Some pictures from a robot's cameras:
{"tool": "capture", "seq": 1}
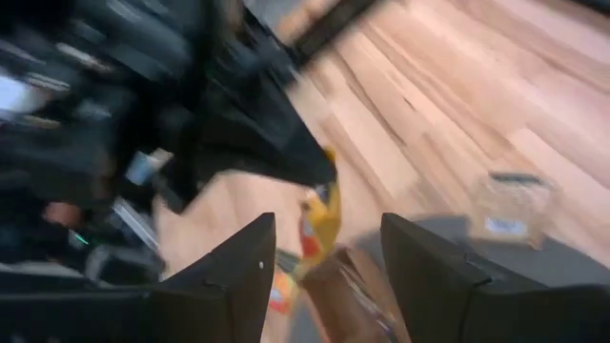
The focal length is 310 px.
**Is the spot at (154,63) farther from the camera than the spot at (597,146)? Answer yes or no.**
No

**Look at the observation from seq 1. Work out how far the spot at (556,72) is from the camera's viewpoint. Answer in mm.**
332

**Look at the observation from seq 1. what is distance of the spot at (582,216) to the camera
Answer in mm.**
275

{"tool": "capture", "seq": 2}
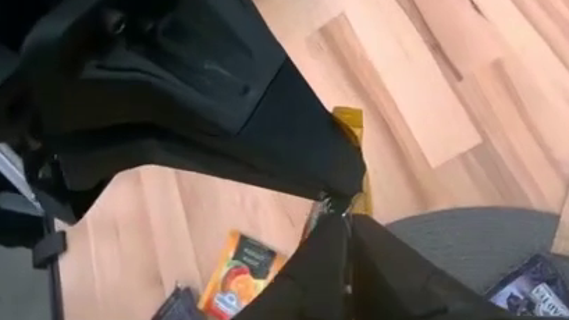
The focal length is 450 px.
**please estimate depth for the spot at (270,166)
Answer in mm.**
113

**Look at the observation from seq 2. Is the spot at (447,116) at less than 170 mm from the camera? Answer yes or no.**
No

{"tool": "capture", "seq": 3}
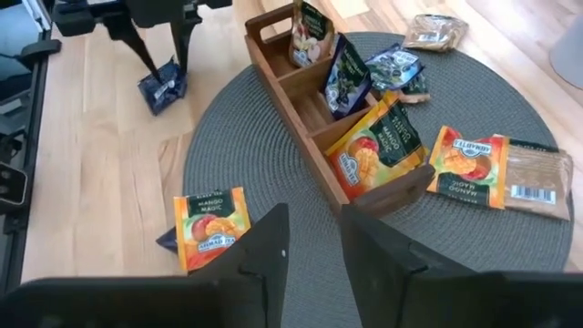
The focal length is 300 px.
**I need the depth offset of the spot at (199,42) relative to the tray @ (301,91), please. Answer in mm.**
98

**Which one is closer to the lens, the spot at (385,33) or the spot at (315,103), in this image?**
spot at (315,103)

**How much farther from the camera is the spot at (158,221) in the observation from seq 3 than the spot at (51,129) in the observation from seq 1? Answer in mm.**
185

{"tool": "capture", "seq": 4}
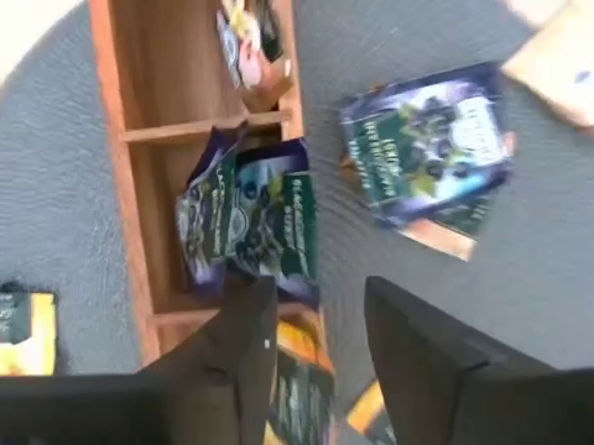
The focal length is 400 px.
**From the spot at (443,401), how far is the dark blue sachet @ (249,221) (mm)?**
112

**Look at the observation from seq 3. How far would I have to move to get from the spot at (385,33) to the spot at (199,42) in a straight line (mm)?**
256

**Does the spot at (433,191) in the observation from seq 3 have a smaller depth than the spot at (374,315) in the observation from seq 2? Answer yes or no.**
No

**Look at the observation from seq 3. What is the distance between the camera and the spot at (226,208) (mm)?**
283

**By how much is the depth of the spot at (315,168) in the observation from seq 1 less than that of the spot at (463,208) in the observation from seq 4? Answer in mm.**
30

